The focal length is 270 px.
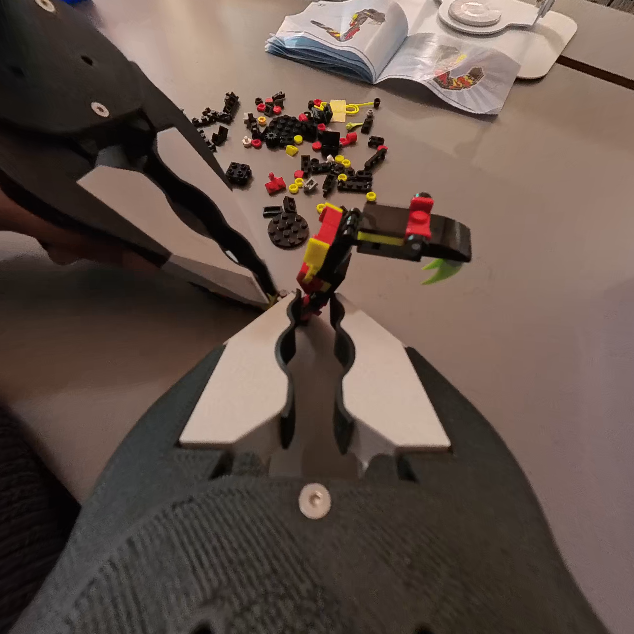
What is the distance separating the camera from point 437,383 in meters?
0.08

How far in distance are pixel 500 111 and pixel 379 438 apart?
36.0 cm

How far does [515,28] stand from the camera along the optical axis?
32.4 cm

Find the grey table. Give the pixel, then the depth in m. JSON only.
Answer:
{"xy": [514, 205], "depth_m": 0.225}

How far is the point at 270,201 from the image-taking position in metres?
0.22

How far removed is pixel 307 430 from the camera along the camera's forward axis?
156 mm

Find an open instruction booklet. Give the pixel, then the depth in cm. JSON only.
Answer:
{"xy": [394, 44], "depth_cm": 29.8}

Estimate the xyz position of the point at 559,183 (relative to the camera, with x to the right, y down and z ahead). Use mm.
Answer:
(214, -118, 235)

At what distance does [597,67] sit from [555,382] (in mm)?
390

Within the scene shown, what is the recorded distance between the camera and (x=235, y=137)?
25.2cm

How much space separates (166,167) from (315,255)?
91 mm

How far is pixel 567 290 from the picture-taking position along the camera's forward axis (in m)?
0.19

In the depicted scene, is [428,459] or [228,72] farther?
[228,72]

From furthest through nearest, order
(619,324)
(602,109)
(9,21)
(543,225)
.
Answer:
(602,109), (543,225), (619,324), (9,21)

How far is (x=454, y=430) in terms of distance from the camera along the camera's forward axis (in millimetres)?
67

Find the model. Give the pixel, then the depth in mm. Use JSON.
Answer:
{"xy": [394, 226], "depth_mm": 94}

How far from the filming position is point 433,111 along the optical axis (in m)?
0.27

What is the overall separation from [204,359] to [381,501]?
0.215ft

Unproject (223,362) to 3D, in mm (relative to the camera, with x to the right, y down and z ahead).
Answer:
(-30, 15, 87)

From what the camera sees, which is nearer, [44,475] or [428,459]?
[428,459]
